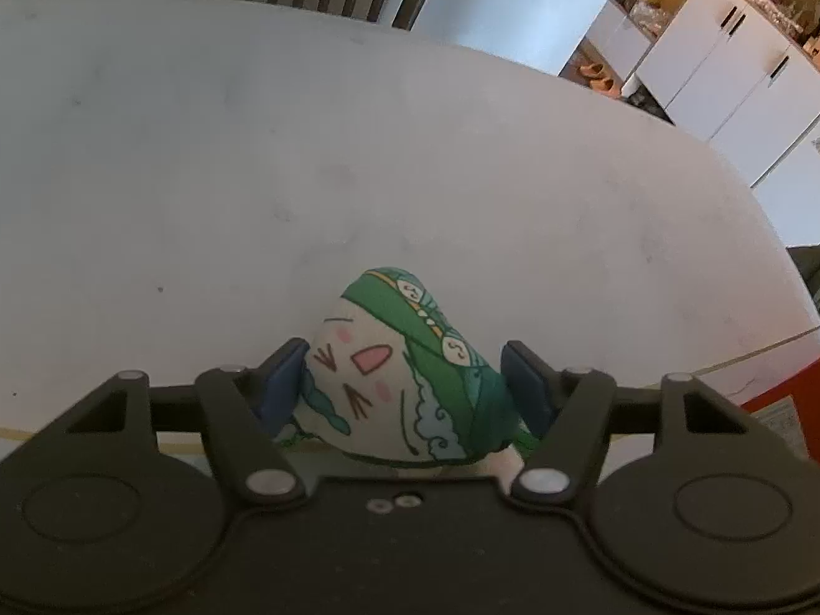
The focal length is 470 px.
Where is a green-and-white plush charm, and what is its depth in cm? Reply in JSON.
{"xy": [396, 387], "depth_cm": 13.0}
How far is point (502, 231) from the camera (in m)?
0.254
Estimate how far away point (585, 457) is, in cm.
6.5
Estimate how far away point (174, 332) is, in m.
0.157
